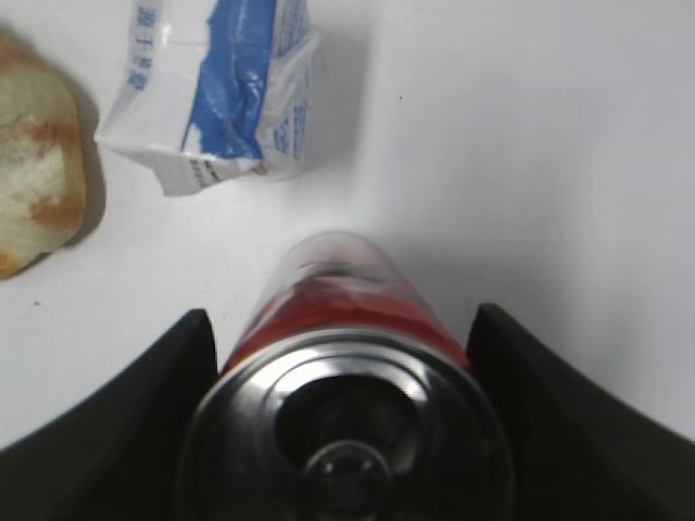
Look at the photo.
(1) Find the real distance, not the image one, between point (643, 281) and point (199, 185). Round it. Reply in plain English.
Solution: Point (643, 281) and point (199, 185) sit about 0.19 metres from each other.
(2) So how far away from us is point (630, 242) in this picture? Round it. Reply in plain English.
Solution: The image puts point (630, 242) at a depth of 0.23 metres.
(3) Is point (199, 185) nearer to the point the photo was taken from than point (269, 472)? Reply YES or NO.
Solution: NO
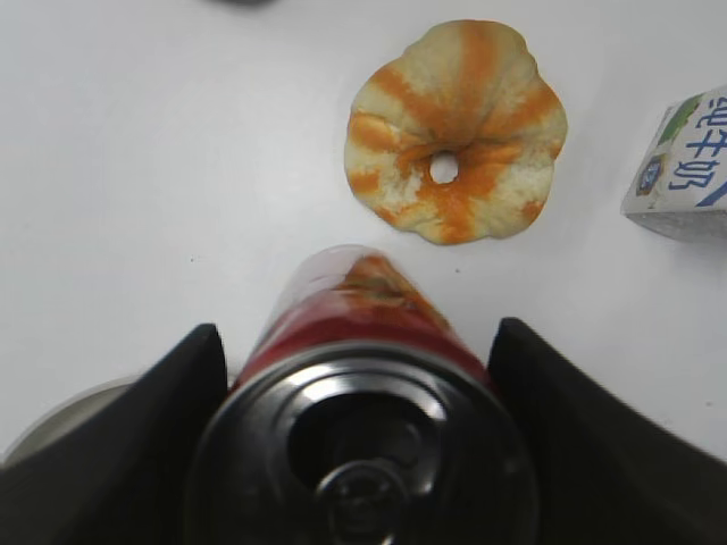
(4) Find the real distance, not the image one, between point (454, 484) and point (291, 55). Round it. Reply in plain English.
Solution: Point (454, 484) and point (291, 55) sit about 0.24 metres from each other.
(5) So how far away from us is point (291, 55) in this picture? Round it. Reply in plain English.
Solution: The image puts point (291, 55) at a depth of 0.28 metres.
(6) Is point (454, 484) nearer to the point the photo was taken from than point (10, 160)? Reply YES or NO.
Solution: YES
